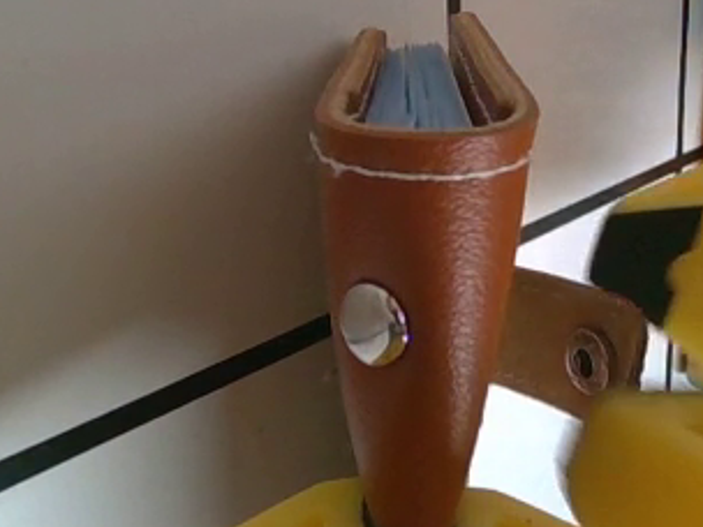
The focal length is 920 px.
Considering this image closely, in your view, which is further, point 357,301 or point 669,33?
point 669,33

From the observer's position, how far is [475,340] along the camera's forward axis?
0.237ft

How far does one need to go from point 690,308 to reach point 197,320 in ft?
0.26

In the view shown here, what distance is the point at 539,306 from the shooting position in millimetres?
141

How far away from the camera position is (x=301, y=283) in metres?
0.14

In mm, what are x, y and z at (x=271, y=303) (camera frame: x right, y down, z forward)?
(-12, 6, 139)

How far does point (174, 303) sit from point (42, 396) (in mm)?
21

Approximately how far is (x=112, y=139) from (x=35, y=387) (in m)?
0.03

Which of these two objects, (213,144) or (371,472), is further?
(213,144)

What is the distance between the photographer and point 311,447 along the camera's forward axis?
15.2 cm

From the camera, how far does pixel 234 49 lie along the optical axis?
12.4cm

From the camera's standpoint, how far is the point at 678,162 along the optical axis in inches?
9.46

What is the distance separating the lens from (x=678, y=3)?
0.732ft

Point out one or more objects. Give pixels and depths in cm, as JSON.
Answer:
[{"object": "card holder", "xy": [417, 241], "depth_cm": 6.8}]

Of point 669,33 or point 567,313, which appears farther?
point 669,33

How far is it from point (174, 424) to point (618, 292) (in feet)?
0.24

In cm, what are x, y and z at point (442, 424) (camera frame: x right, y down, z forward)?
(0.7, 1.3, 7.3)

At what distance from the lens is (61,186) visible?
0.11 metres
